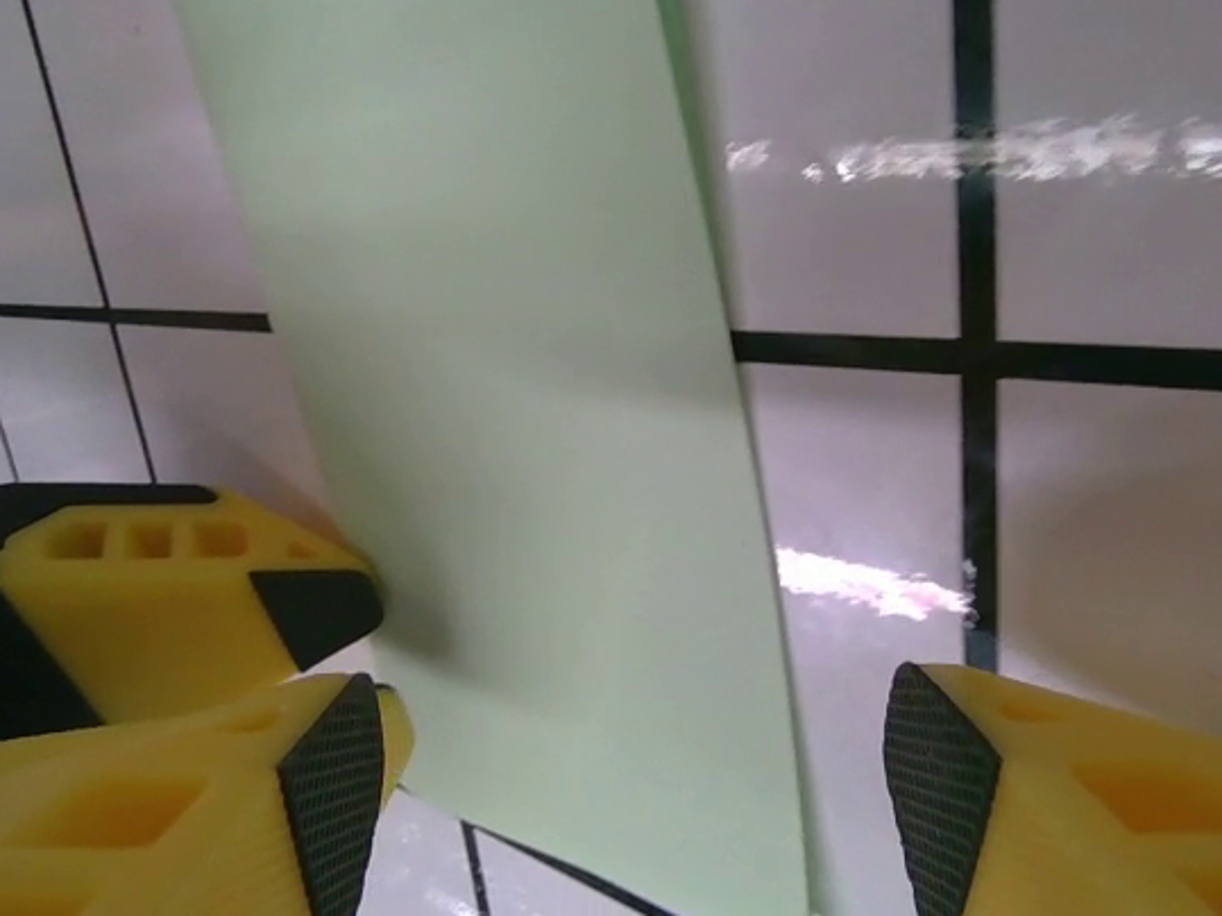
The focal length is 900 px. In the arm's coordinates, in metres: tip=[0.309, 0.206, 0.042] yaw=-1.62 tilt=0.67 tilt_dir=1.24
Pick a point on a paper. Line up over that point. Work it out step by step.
Paper: pixel (502, 284)
Where the gripper would land: (777, 590)
Error right in the image ≈ -0.045 m
Error up in the image ≈ 0.037 m
Image right, in the arm's axes = (cos(yaw), sin(yaw)) = (cos(-1.62), sin(-1.62)) = (-0.049, -0.999)
Image up, in the arm's axes = (-sin(yaw), cos(yaw)) = (0.999, -0.049)
Move = error right × image right + error up × image up = -0.045 × (-0.049, -0.999) + 0.037 × (0.999, -0.049) = (0.039, 0.043) m
Goal = tip + move = (0.309, 0.206) + (0.039, 0.043) = (0.348, 0.249) m
Distance to move = √(0.039² + 0.043²) = 0.058 m
Already lined up (within 0.02 m)? 0.058 ≥ 0.02, so no
